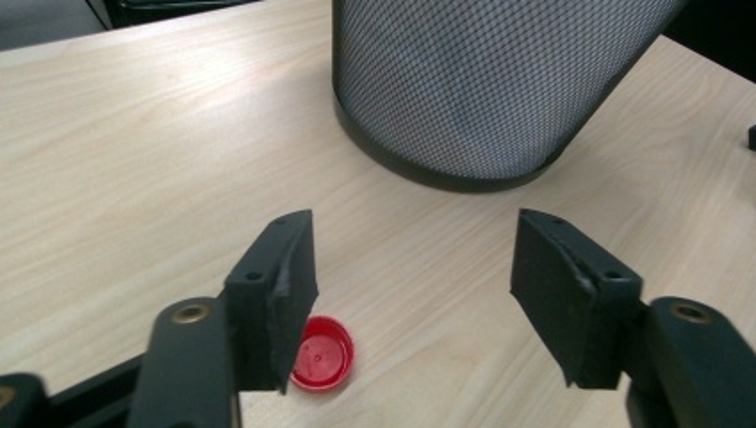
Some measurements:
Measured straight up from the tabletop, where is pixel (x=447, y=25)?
106 mm

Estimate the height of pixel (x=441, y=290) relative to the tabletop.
0 mm

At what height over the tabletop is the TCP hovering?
98 mm

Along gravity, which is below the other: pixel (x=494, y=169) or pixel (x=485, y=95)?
Pixel (x=494, y=169)

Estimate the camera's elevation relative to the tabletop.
190 mm

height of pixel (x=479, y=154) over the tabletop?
34 mm

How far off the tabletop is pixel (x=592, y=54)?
105 mm

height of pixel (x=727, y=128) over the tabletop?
0 mm

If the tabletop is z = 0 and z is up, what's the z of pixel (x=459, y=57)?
91 mm

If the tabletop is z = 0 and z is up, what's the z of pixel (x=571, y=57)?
103 mm

